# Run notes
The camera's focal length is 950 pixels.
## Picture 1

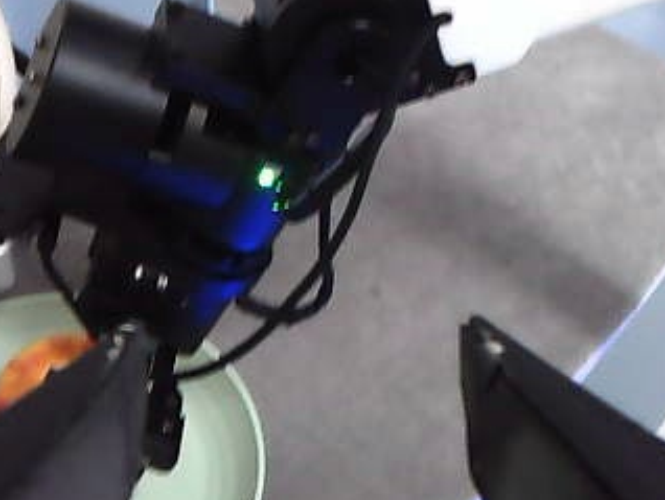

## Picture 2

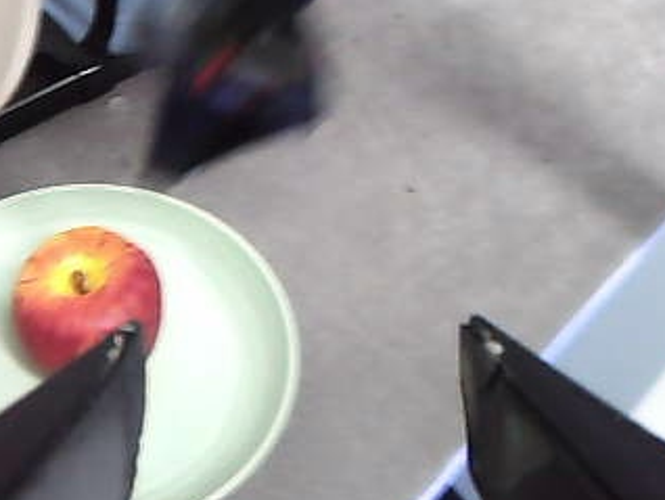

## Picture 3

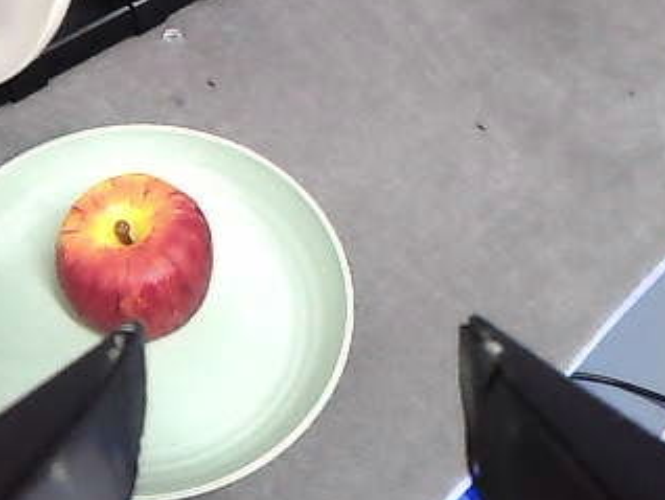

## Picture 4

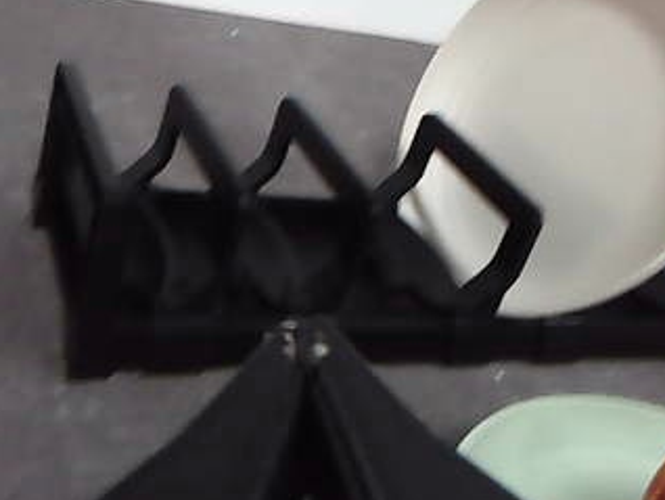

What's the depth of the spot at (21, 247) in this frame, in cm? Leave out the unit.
42.1
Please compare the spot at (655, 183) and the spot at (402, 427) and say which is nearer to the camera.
spot at (402, 427)
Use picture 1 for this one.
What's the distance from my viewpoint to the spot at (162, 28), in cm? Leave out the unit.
32.1
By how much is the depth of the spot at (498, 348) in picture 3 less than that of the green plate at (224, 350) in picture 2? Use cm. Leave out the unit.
38.2
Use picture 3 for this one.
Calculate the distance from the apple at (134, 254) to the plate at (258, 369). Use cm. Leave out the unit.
8.4
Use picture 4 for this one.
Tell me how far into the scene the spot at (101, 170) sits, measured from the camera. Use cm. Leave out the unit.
34.7
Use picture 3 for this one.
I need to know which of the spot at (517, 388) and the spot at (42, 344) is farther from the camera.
spot at (42, 344)
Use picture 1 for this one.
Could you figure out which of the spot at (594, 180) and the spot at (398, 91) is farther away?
spot at (594, 180)
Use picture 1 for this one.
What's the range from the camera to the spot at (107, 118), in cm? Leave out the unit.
31.4
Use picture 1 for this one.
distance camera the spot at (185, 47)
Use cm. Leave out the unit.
31.5
